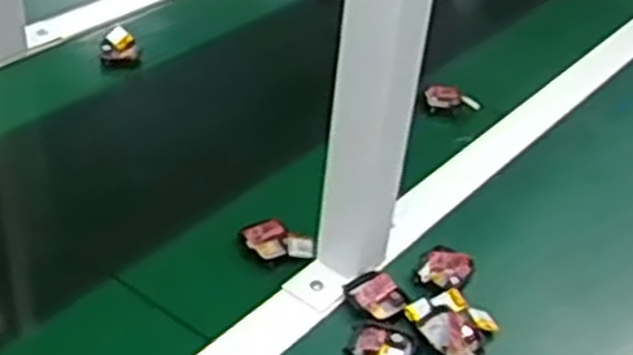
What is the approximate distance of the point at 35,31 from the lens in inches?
34.98

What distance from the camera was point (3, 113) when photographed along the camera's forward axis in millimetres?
901

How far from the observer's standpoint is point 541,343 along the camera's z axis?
0.610 m

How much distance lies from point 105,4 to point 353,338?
0.461m

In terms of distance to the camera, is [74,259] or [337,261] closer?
[337,261]

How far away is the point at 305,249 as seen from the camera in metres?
0.666

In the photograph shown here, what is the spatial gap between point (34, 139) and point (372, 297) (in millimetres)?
442

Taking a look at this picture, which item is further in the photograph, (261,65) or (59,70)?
(261,65)

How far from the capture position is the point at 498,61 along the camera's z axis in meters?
1.255

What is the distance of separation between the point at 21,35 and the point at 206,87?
0.279 m

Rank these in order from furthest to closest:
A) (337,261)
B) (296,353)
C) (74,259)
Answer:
(74,259), (337,261), (296,353)

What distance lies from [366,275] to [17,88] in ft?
1.421

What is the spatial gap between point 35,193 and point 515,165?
1.620 ft

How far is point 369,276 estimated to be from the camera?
2.137 feet

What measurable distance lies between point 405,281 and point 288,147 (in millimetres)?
452

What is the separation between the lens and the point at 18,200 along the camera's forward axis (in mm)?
956

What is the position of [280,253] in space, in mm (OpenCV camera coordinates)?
(-26, 56, 665)

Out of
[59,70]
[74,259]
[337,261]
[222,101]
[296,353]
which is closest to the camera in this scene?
[296,353]

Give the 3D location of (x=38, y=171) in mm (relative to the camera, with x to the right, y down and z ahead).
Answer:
(-286, -6, 925)

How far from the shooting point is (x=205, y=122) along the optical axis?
1.102 m

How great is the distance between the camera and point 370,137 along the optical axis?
1.927ft

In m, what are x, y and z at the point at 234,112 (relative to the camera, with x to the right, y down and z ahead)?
(-0.100, -0.079, 1.087)
